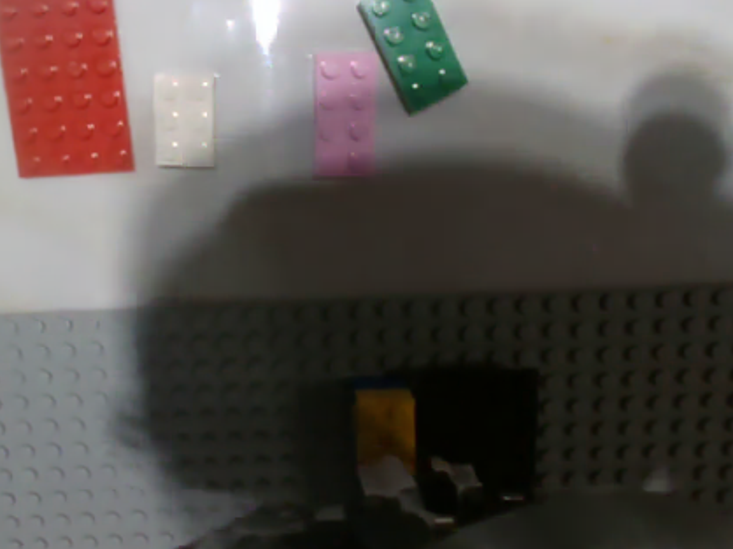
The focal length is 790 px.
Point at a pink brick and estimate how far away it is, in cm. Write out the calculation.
Position in the image: (342, 69)
Edge pixels: (346, 53), (346, 176)
Size in pixels = 176 - 53 = 123 px
Actual size ≈ 3.2 cm
Distance = focal length × actual size / size in pixels = 790 × 3.2 / 123 = 20.6 cm
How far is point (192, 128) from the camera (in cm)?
21.4
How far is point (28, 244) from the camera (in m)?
0.230
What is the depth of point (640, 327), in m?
0.233
